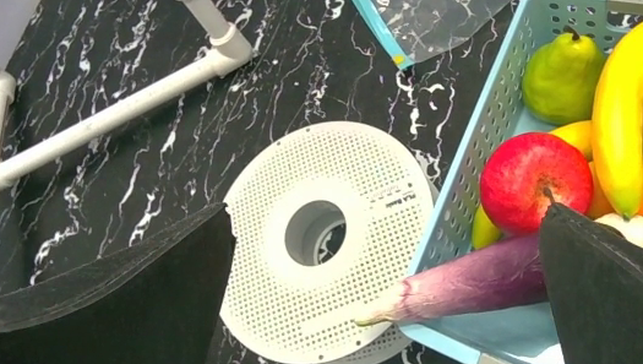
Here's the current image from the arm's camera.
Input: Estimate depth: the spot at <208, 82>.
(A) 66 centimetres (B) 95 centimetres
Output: A
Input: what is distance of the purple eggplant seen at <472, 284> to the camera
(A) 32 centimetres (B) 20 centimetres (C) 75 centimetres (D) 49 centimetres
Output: A
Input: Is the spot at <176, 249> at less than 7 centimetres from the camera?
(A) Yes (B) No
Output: B
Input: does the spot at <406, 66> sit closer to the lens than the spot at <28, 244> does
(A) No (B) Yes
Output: B
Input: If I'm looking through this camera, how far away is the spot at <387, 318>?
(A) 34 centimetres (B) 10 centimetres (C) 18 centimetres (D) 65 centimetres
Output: A
